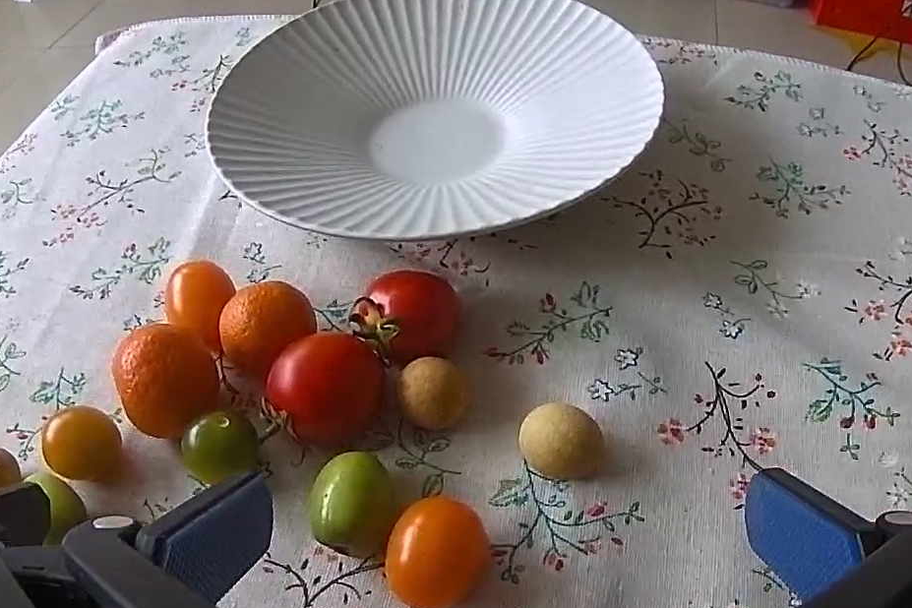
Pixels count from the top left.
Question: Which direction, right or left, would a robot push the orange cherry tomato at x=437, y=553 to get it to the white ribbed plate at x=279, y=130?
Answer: Left.

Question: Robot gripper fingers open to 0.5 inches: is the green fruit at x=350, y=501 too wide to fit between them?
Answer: Yes.

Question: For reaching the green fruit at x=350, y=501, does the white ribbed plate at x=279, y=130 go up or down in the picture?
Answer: Down.

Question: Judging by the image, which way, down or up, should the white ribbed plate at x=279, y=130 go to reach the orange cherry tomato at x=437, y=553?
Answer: Down.

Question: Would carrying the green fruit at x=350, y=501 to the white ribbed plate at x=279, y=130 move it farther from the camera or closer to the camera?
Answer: Farther.

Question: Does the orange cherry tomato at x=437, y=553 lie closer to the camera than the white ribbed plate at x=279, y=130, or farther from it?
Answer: Closer.

